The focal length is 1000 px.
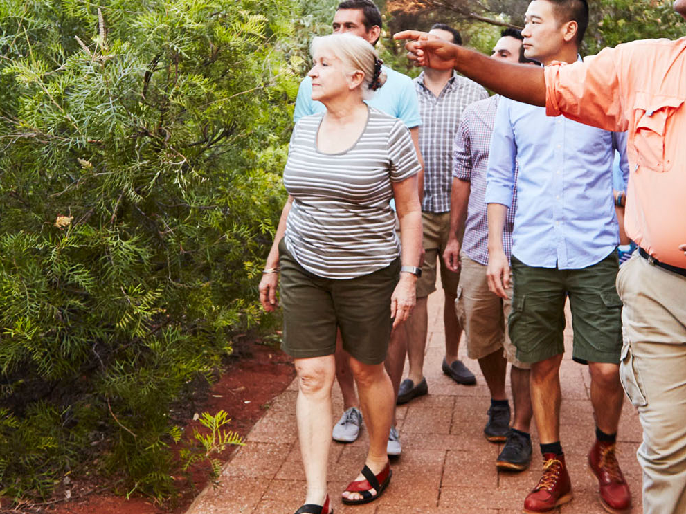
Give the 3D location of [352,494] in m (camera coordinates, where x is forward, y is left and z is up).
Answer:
(4.54, -0.05, -1.04)

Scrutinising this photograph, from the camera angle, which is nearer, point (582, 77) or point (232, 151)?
point (582, 77)

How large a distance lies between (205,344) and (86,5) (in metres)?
1.69

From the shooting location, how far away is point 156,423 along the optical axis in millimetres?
4687

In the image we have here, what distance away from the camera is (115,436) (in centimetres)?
485

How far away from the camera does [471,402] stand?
593cm

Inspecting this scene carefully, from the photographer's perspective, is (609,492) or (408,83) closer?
(609,492)

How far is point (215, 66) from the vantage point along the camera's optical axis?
4.51m

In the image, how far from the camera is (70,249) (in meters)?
4.36

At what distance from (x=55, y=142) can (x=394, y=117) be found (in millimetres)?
1450

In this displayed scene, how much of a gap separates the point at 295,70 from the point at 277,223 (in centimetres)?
86

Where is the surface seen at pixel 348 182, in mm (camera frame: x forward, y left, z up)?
(4161, -24, 315)

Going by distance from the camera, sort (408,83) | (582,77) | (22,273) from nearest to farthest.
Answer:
(582,77), (22,273), (408,83)

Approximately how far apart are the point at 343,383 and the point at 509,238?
1.18m

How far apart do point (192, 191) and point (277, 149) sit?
3.99 feet

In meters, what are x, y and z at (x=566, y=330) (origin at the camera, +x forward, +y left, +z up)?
(8.04, -1.79, -0.58)

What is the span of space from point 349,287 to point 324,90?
84 centimetres

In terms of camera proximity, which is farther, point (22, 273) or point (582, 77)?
point (22, 273)

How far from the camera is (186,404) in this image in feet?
19.8

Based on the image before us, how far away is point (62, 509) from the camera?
4.63m

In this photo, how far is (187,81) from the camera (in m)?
4.28

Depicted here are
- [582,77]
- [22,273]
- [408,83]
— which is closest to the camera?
[582,77]

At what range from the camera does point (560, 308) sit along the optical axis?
176 inches
